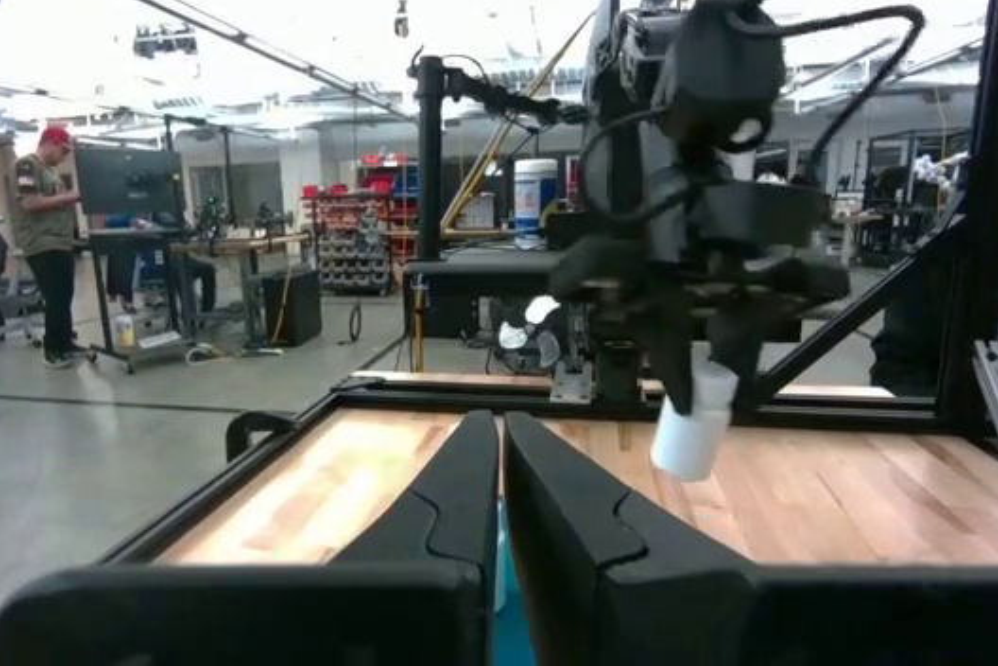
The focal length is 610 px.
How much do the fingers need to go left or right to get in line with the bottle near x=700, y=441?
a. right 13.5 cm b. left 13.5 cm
a.

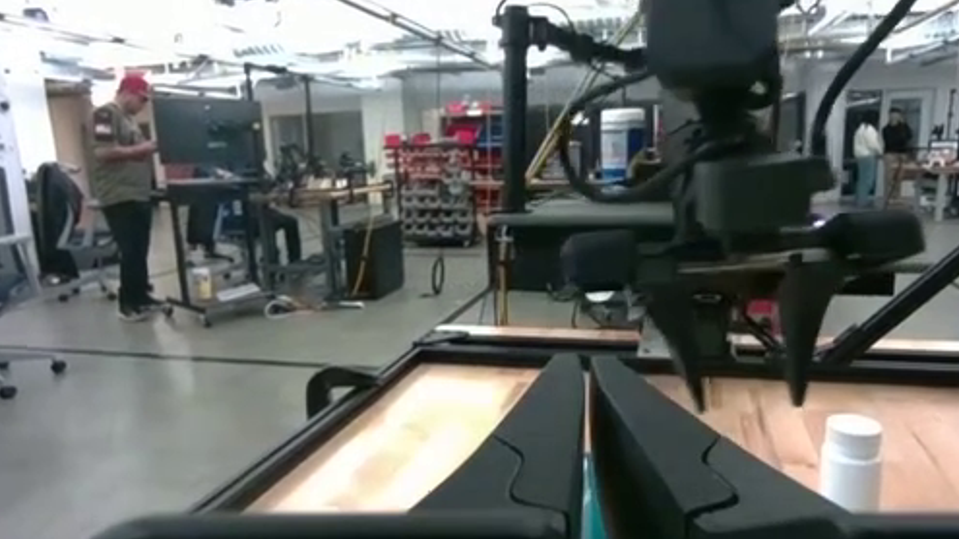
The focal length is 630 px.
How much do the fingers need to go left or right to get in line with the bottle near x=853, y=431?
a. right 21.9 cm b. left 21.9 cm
a.

